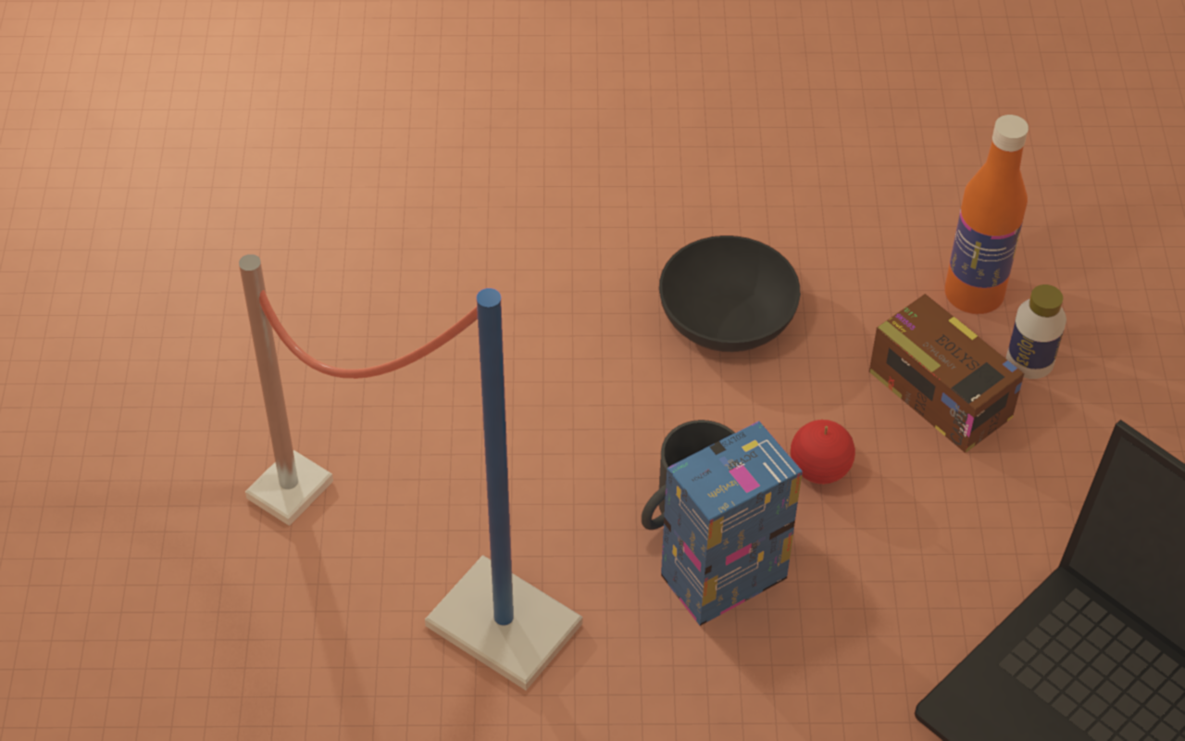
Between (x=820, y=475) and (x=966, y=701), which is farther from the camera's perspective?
(x=820, y=475)

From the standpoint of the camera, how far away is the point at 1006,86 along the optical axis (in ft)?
7.61

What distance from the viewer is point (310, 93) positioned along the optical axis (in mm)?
2305

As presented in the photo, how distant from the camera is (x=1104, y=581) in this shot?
188.5 cm

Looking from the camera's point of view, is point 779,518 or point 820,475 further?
point 820,475

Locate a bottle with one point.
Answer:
[990,223]

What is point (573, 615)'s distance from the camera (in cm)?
187.9

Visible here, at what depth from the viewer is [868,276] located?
2.15 meters

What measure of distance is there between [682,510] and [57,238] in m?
0.76

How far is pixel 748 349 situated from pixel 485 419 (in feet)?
1.56

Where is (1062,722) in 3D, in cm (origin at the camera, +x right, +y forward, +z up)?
(40.0, 181.9, -30.0)

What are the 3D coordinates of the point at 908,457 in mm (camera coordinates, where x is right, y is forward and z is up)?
(297, 2008, -81)

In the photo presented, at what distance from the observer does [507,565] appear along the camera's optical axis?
1.80 meters

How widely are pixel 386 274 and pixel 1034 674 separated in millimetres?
750

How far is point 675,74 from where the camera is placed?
232.7cm

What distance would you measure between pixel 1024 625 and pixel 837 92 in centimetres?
69.0

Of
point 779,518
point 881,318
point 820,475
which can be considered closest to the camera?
point 779,518

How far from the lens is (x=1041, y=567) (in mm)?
1932
